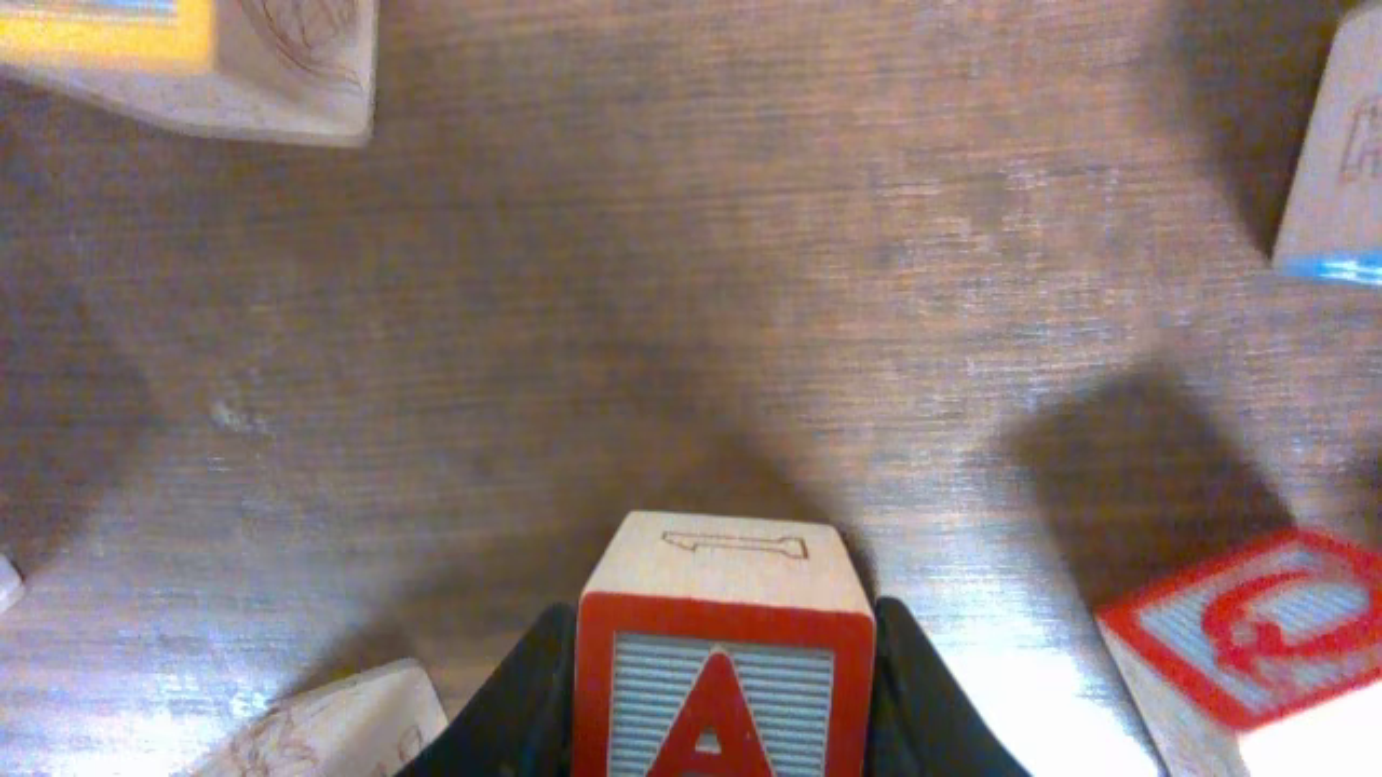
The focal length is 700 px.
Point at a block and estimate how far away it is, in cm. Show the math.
Location: (726, 614)
Endpoints: (578, 643), (874, 651)
Apparent span = √((874 - 578)² + (651 - 643)²) = 296 px
True span ≈ 3.0 cm
Distance from the camera = focal length · true span / apparent span = 700 · 3.0 / 296 = 7.1 cm
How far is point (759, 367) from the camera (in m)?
0.101
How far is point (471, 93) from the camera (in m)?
0.100
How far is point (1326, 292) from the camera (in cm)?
9.3
